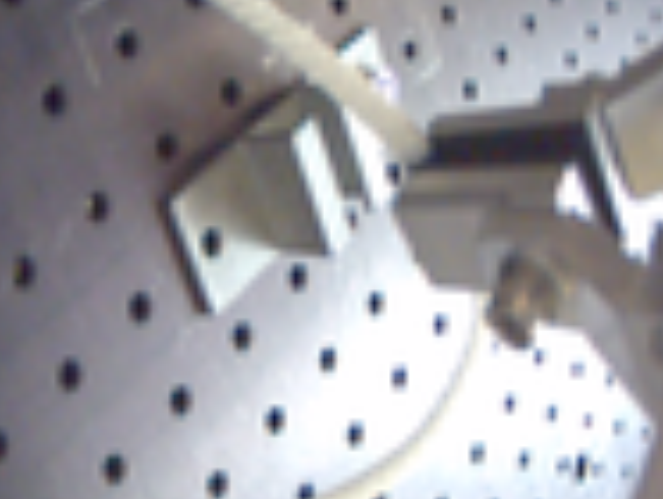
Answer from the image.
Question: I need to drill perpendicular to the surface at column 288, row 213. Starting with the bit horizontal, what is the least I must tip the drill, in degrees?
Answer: 4°

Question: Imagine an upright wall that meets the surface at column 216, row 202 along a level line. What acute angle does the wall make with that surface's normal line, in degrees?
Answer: 1°

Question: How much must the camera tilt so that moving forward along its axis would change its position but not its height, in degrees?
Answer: 50°

